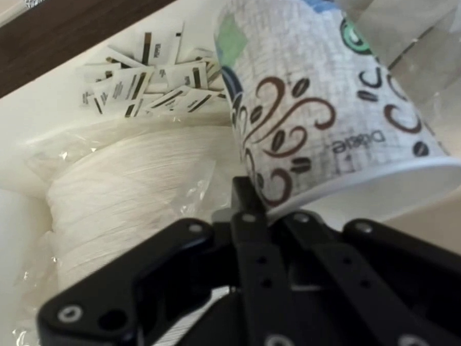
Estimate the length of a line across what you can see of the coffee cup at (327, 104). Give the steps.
True size ≈ 6.4 cm
Opposite edges: (246, 169), (380, 63)
Apparent size = sqrt((380 - 246)^2 + (169 - 63)^2) = 171 px
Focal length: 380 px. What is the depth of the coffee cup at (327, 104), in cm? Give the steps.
Distance from the camera = focal length * true size / apparent size = 380 * 6.4 / 171 = 14.2 cm
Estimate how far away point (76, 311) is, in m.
0.085
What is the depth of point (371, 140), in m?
0.123
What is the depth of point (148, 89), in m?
0.244
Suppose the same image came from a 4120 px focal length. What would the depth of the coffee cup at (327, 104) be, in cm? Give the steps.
Distance from the camera = focal length * true size / apparent size = 4120 * 6.4 / 171 = 154.2 cm
